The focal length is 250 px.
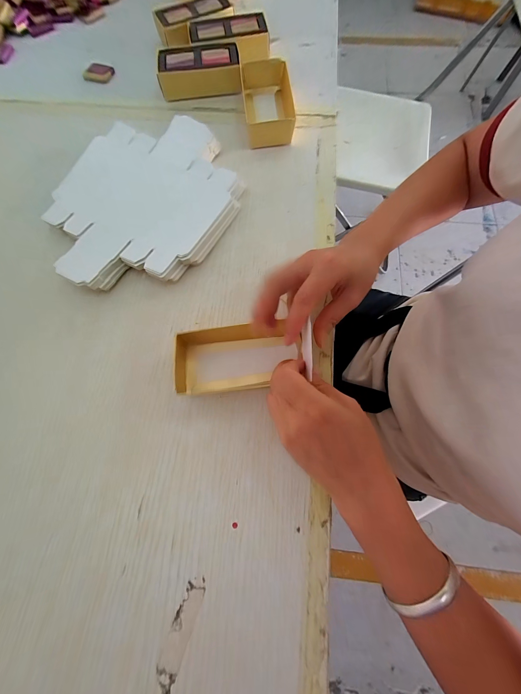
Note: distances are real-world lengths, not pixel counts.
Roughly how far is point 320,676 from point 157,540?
0.16 m

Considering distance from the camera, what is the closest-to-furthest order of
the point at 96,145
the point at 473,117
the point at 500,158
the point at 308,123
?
1. the point at 500,158
2. the point at 96,145
3. the point at 308,123
4. the point at 473,117

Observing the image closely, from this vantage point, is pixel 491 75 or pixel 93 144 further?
pixel 491 75

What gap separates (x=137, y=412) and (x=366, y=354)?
30.6cm

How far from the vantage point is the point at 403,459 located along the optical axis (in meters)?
0.32

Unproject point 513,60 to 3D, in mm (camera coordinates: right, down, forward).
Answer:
(1389, -1573, 1364)

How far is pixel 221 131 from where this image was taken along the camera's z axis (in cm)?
34.8

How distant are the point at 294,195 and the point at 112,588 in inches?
17.35

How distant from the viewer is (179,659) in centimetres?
19.1

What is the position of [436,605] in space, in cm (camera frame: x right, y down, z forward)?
(11.3, 16.5, 15.9)

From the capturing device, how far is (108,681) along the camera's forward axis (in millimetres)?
184

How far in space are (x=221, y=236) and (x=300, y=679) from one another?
0.40 m

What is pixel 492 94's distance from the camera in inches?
54.54

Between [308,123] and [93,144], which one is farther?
[308,123]

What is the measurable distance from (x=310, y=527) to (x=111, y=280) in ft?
1.03

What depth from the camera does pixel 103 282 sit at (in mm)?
268

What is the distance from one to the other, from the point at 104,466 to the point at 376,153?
1.03 metres

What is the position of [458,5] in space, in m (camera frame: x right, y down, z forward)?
(1.222, -2.117, 1.536)

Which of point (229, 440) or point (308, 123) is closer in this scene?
point (229, 440)

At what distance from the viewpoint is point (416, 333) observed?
0.936ft

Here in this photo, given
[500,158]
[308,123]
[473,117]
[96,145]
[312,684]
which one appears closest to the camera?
[312,684]

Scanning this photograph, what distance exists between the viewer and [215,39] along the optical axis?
0.36 meters

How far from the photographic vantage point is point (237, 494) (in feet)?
0.72
